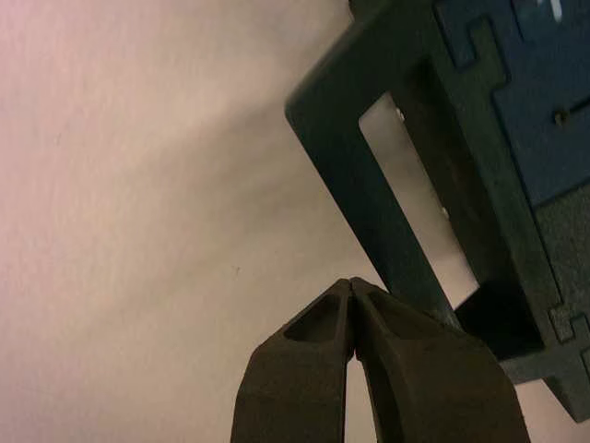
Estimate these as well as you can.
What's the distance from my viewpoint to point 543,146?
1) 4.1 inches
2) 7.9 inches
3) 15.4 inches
1
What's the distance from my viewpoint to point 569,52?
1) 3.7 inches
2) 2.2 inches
1
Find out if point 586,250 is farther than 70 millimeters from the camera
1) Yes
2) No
1
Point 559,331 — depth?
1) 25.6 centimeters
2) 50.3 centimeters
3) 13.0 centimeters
3
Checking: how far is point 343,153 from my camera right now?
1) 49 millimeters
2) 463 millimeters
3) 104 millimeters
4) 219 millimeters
3
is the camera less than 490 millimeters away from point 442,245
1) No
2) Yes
2
